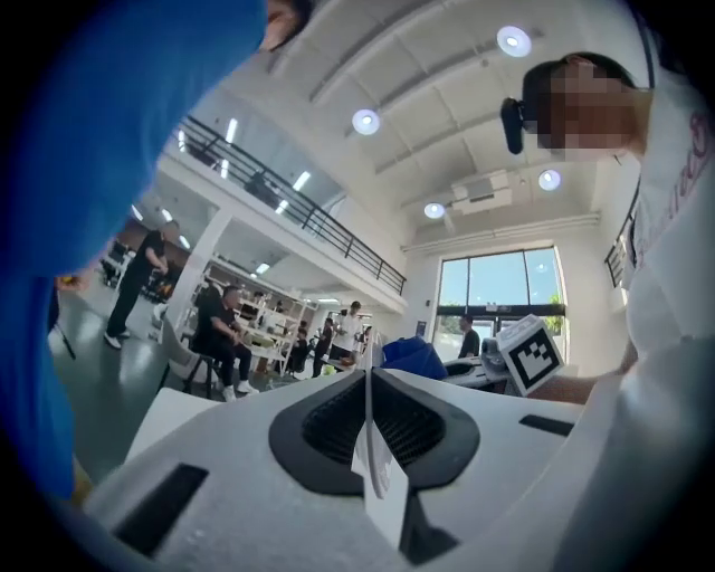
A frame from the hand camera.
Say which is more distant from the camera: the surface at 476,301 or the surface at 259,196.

The surface at 476,301

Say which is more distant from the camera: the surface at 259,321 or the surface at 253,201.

The surface at 259,321

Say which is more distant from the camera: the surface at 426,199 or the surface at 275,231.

The surface at 426,199

